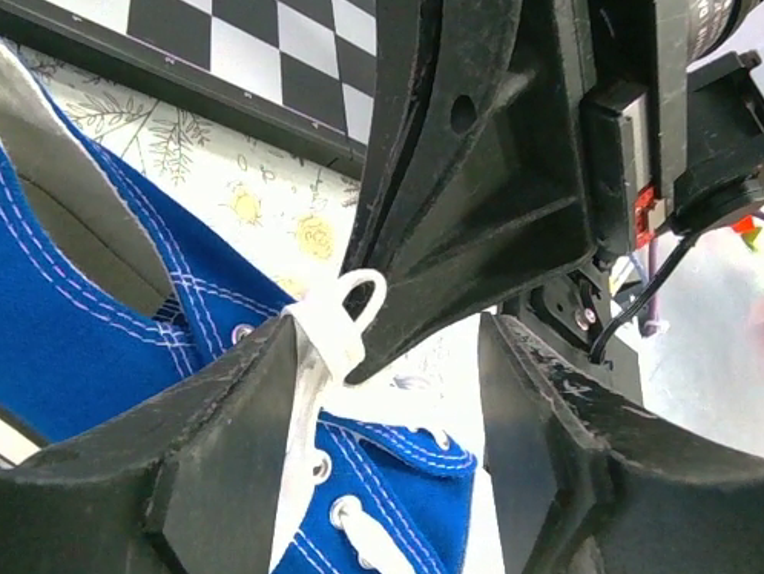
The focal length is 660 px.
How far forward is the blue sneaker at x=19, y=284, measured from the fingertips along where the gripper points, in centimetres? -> 0.6
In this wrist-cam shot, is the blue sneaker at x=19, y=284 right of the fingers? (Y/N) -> N.
